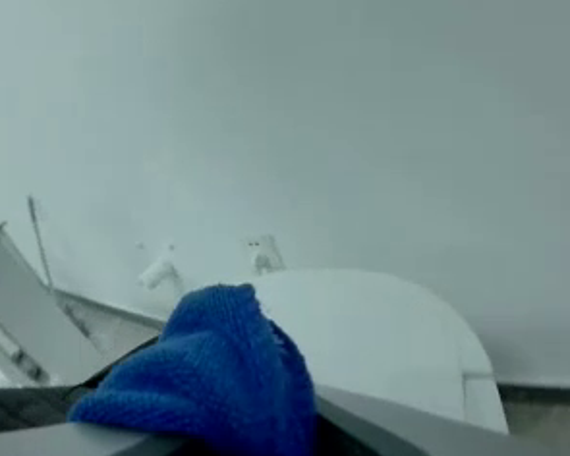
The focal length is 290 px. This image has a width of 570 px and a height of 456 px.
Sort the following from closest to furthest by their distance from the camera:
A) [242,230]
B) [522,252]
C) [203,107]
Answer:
1. [522,252]
2. [203,107]
3. [242,230]

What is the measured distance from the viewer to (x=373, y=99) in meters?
0.36

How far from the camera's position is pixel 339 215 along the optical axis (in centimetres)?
48.2

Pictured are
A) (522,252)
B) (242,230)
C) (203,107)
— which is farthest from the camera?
(242,230)

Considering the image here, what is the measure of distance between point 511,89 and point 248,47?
1.126ft

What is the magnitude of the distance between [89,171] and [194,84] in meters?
0.46

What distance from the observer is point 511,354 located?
0.48 metres

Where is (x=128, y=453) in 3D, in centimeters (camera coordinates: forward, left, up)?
(5.5, 3.8, -5.5)

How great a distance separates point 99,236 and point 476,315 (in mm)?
1039

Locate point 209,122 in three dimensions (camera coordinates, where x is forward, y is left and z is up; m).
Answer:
(0.480, 0.128, 0.182)

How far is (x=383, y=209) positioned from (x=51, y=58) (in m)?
0.79

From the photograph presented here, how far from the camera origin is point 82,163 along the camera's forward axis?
2.292 ft

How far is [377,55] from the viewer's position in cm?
32.5

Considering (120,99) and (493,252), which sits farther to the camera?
(120,99)

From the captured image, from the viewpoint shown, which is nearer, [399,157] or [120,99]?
[399,157]

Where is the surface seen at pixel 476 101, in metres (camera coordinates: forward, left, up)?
(0.307, -0.232, 0.155)

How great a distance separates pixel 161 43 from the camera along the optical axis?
41.9 centimetres

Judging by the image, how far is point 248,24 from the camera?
0.36 m

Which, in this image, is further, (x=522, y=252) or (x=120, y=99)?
(x=120, y=99)

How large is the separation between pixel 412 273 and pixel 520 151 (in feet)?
0.84

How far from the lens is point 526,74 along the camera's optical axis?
0.864 feet

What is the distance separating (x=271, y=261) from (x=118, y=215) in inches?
18.64

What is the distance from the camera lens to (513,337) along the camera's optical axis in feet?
1.51
